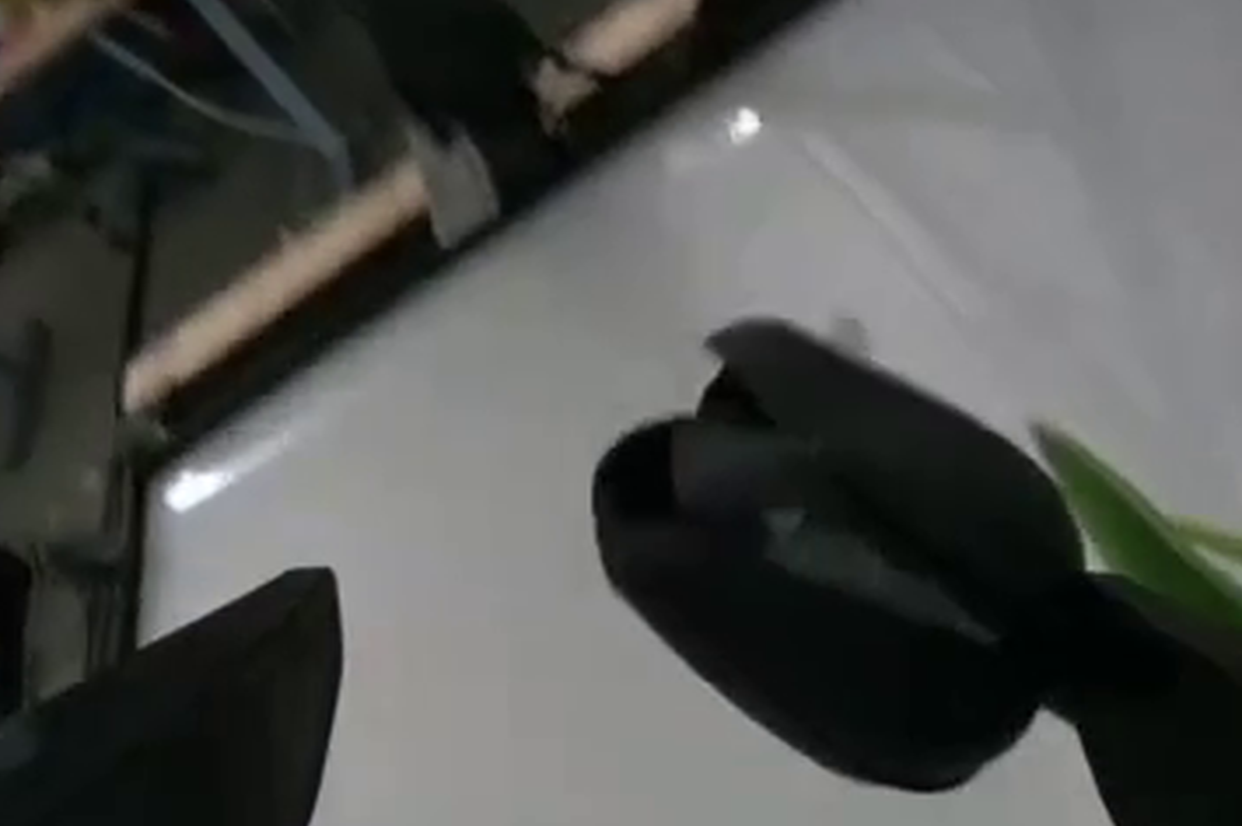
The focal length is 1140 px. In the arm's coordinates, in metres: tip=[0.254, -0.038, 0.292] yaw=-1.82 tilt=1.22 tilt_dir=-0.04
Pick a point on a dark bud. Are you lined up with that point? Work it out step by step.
Dark bud: pixel (848, 565)
Where the gripper would land if it went straight down: (731, 625)
Offset right in the image ≈ 0.014 m
Offset up in the image ≈ -0.001 m
Image right, in the arm's axes = (cos(yaw), sin(yaw)) = (cos(-1.82), sin(-1.82)) = (-0.247, -0.969)
Image up, in the arm's axes = (-sin(yaw), cos(yaw)) = (0.969, -0.247)
Move = offset right * image right + offset up * image up = 0.014 * (-0.247, -0.969) + (-0.001) * (0.969, -0.247) = (-0.004, -0.013) m
Goal = tip + move = (0.254, -0.038) + (-0.004, -0.013) = (0.250, -0.051) m
Distance to move = sqrt((-0.004)^2 + (-0.013)^2) = 0.014 m
Lined up (within 0.02 m)? 0.014 < 0.02, so yes
